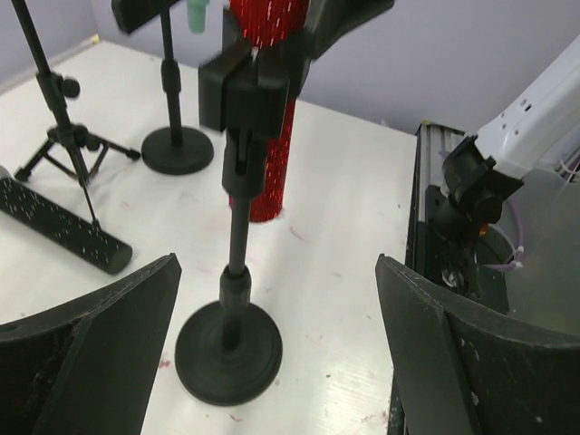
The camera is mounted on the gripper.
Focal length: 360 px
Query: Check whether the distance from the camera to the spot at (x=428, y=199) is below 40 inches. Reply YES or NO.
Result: YES
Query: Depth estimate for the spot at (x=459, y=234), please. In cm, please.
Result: 50 centimetres
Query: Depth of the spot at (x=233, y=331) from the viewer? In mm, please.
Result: 329 millimetres
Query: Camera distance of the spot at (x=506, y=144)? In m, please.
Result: 0.40 metres
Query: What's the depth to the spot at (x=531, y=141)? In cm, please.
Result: 38 centimetres
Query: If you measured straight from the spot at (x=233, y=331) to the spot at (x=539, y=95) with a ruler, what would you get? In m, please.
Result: 0.40 metres
